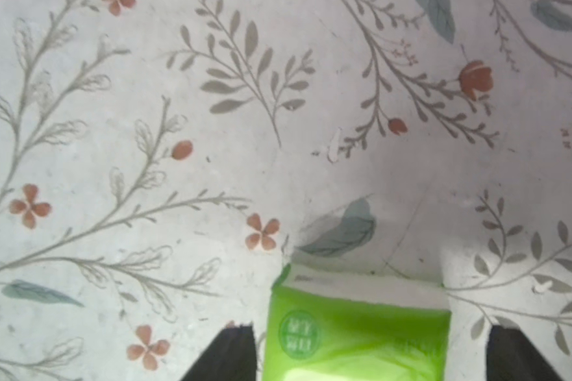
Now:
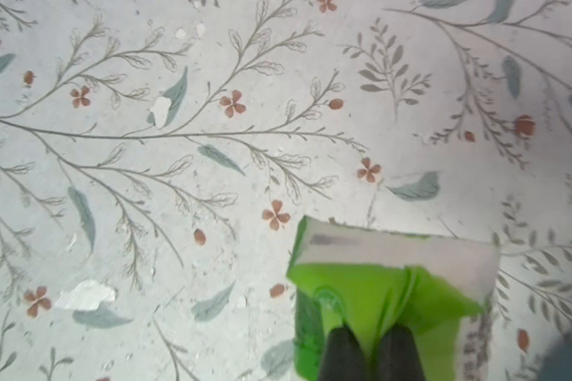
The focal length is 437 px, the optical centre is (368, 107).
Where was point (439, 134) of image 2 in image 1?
[351, 139]
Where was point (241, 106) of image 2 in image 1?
[43, 206]
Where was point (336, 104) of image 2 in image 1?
[183, 150]
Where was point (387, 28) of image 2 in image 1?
[222, 4]
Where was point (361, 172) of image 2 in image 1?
[253, 240]
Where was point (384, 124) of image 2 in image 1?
[263, 154]
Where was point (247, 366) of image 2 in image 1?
out of view
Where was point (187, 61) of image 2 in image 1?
out of view
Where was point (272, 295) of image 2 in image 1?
out of view
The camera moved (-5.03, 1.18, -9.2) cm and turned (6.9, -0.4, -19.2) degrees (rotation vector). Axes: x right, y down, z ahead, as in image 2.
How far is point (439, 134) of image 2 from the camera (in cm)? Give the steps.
Same point in image 1: (351, 139)
Lens distortion: small
With the camera's turn undone = (351, 139) rotated by (-6.9, 0.4, 19.2) degrees = (335, 185)
Parallax in x = 335 - 439 = -104 px
Pixels from centre = 335 - 368 = -33 px
Depth = (focal length * move right - pixels from centre * move ahead) / parallax = (437 * (-5.03) - (-33) * (-9.2)) / (-104) = (-2198.11 - 303.6) / (-104) = -2501.71 / (-104) = 24.1 cm
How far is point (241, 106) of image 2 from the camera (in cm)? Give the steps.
Same point in image 1: (43, 206)
Lens distortion: small, but non-square pixels can throw off triangulation
Depth by eye: about 24.5 cm
